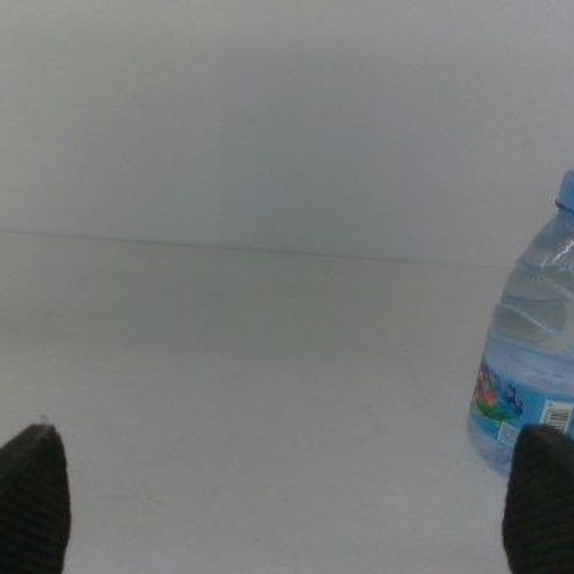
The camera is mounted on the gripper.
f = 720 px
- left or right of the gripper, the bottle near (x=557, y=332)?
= right
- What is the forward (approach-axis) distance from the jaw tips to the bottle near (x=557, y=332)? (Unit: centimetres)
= 22.8
